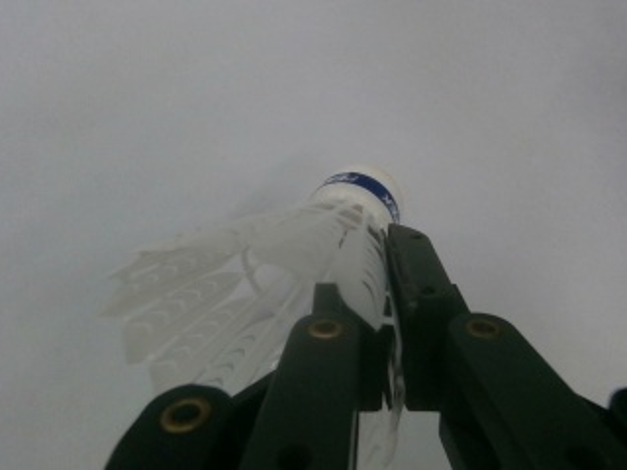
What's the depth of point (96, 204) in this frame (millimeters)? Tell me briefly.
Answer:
The camera is separated from point (96, 204) by 143 mm.
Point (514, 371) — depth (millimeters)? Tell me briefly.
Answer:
Point (514, 371) is at a depth of 59 mm.
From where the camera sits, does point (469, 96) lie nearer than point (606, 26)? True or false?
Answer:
true
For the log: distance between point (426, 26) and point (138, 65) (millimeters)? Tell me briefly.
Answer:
The segment joining point (426, 26) and point (138, 65) has a length of 142 mm.
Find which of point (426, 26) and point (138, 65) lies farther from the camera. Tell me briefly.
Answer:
Of the two, point (426, 26) and point (138, 65), the farther is point (426, 26).
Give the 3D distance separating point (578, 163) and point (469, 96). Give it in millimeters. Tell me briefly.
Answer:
distance from point (578, 163) to point (469, 96) is roughly 62 mm
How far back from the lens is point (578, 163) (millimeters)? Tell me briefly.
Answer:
Point (578, 163) has a depth from the camera of 196 mm.
